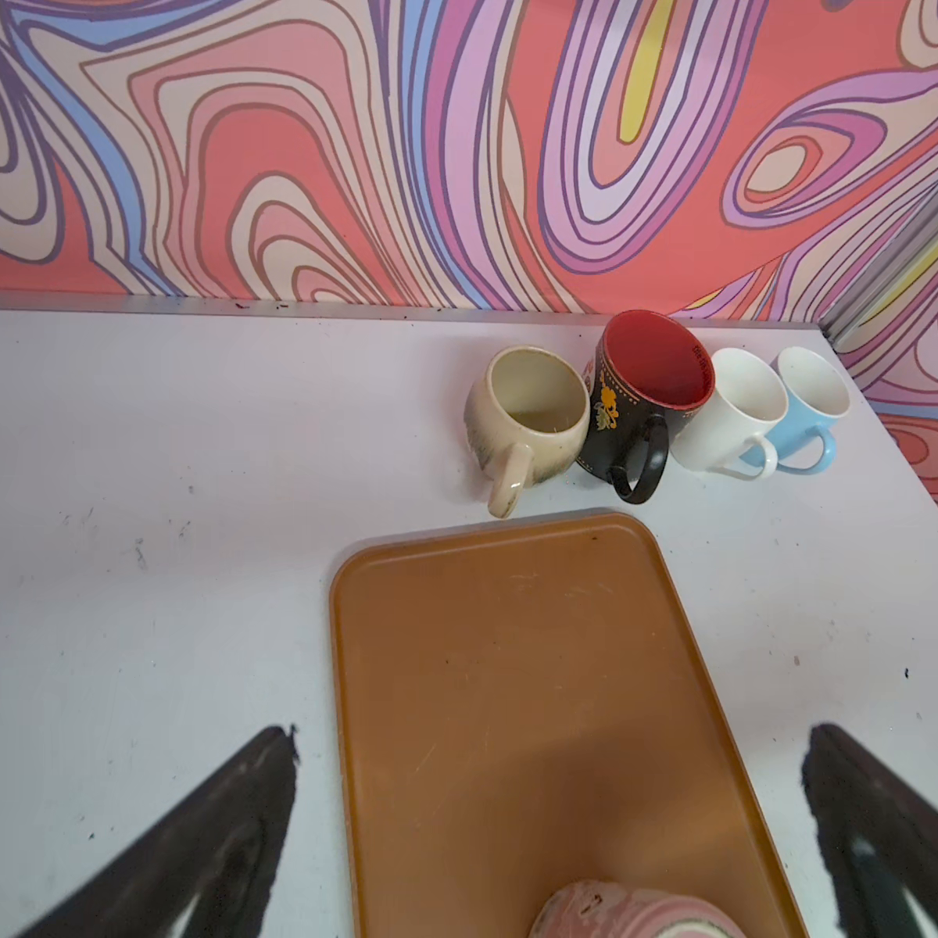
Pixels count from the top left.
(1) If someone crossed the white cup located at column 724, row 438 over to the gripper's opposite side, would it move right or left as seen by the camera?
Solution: left
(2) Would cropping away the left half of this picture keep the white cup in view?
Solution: yes
